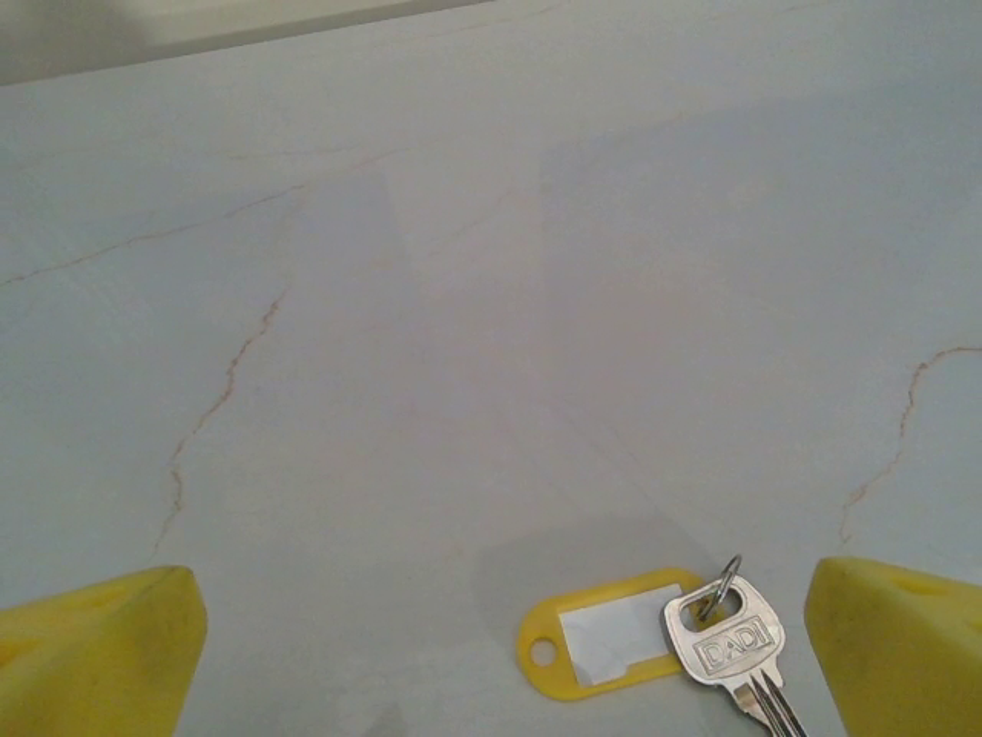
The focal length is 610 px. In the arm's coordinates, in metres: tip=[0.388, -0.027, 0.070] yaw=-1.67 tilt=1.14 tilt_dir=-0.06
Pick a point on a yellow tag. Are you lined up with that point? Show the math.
Yellow tag: at (594, 641)
Going straight down, the gripper lands at: (523, 675)
Error right in the image ≈ 0.016 m
Error up in the image ≈ 0.007 m
Image right, in the arm's axes = (cos(yaw), sin(yaw)) = (cos(-1.67), sin(-1.67)) = (-0.099, -0.995)
Image up, in the arm's axes = (-sin(yaw), cos(yaw)) = (0.995, -0.099)
Move = error right × image right + error up × image up = 0.016 × (-0.099, -0.995) + 0.007 × (0.995, -0.099) = (0.005, -0.017) m
Goal = tip + move = (0.388, -0.027) + (0.005, -0.017) = (0.393, -0.044) m
Distance to move = √(0.005² + (-0.017)²) = 0.018 m
Lined up (within 0.02 m)? 0.018 < 0.02, so yes
